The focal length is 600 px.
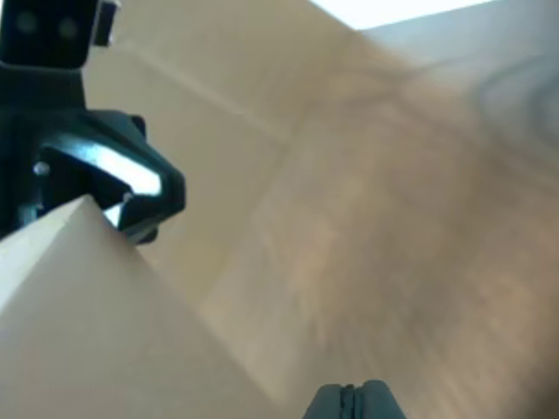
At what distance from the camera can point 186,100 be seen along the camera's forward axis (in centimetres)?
95.9

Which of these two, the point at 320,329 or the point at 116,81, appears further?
the point at 116,81

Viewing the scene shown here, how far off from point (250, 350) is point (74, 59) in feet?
1.564

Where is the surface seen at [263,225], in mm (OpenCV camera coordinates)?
(-20, 24, 923)

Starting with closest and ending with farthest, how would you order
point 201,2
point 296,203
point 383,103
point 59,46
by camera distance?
point 59,46
point 383,103
point 296,203
point 201,2

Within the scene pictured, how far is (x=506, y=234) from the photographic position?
0.356 m

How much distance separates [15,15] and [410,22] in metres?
0.556

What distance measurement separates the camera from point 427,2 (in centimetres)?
65.3

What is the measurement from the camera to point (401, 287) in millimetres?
445

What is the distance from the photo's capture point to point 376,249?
522mm

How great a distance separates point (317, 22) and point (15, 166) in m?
0.761

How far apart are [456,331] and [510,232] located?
70mm

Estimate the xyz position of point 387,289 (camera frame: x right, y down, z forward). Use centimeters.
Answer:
(8.6, 6.3, 46.5)

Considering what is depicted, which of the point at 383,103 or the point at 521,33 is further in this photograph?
the point at 383,103

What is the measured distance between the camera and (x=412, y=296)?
0.424 m

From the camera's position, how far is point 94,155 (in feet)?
0.820

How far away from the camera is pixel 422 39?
66.2 cm

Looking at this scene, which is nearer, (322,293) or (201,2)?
(322,293)

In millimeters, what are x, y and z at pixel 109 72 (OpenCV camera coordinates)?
(-249, -204, 926)

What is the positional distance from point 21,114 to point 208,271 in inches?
31.30

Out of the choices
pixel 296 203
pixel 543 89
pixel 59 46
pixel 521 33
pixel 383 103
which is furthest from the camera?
pixel 296 203

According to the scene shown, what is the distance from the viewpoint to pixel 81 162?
0.259m

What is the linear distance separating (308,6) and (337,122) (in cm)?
24.2
